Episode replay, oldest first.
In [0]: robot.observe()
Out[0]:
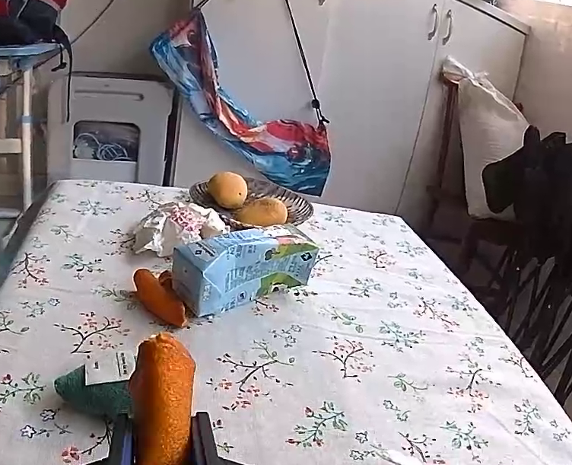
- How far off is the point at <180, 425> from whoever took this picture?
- 102 mm
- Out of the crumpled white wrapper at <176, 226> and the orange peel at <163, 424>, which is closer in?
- the orange peel
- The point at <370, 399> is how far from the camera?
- 325 mm
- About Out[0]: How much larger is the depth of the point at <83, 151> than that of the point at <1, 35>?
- 409 mm
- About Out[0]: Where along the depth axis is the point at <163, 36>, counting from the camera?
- 1189 mm
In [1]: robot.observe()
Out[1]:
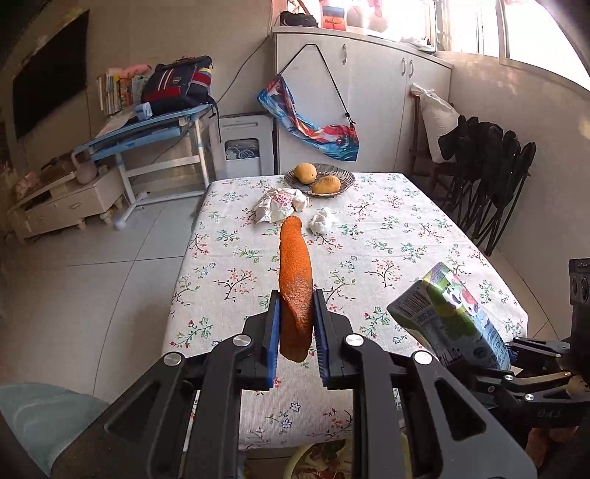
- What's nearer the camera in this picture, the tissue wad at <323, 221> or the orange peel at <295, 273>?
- the orange peel
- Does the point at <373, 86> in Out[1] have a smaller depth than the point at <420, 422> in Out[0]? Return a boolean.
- false
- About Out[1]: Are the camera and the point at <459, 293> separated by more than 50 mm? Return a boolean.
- true
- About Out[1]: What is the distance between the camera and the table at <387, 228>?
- 370 mm
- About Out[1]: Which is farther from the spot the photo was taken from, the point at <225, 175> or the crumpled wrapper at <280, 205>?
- the point at <225, 175>
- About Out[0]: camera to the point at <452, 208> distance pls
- 1522 mm
